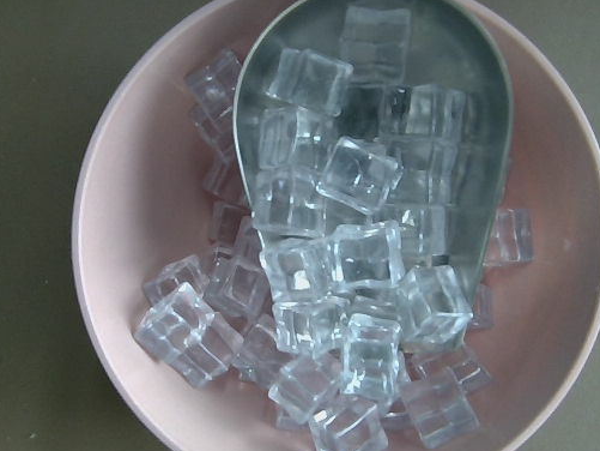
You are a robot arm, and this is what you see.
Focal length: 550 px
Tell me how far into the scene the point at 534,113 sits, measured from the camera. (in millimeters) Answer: 227 millimeters
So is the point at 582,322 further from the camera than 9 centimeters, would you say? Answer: yes
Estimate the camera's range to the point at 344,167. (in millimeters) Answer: 212 millimeters
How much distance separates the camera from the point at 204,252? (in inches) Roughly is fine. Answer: 11 inches
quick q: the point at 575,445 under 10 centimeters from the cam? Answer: no
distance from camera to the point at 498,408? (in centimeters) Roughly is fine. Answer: 23 centimeters
